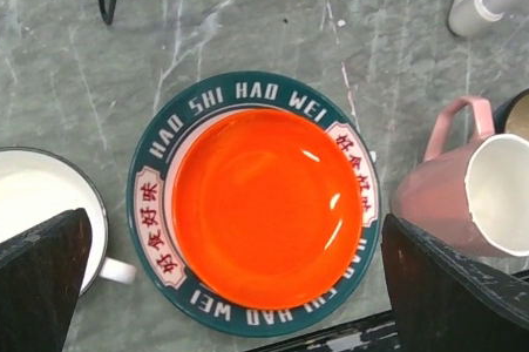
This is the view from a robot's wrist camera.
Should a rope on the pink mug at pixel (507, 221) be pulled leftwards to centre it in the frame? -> yes
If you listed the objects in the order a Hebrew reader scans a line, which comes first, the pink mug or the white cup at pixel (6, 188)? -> the pink mug
